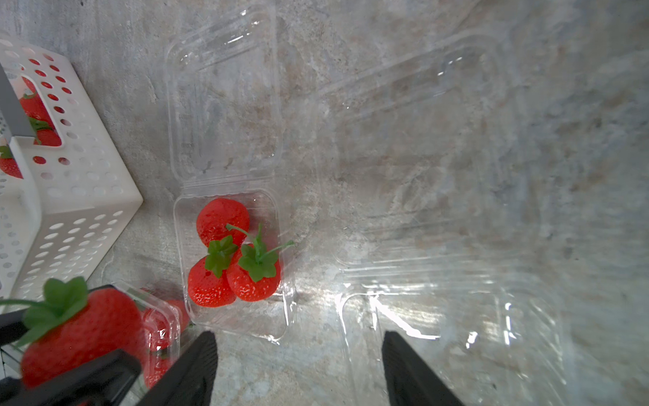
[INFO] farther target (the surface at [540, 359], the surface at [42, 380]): the surface at [540, 359]
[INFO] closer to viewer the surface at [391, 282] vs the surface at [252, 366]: the surface at [391, 282]
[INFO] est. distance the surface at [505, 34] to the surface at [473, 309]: 13.9cm
